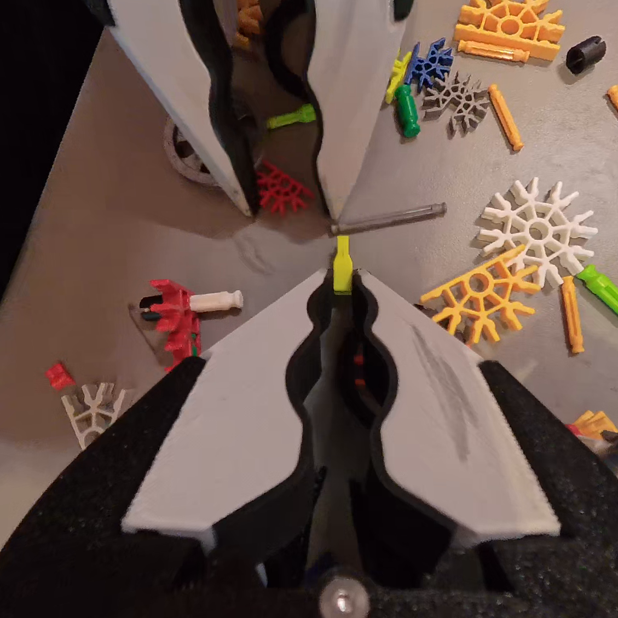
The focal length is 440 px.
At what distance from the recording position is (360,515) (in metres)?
0.141

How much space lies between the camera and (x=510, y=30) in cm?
16.0

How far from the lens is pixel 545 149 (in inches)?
6.00

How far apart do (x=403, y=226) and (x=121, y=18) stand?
0.099 metres

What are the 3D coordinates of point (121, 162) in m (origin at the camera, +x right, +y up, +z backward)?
(-0.070, 0.056, -0.178)

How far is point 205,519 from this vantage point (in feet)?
0.213

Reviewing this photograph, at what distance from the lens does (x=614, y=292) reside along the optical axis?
0.134 meters

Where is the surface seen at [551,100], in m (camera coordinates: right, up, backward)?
(0.089, 0.075, -0.155)

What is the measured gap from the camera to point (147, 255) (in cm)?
17.0

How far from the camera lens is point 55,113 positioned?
0.186 m

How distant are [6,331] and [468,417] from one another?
168 millimetres

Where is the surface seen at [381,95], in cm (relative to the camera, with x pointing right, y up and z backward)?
(2.1, 5.7, -11.9)

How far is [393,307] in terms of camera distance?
0.113 metres

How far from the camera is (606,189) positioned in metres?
0.146
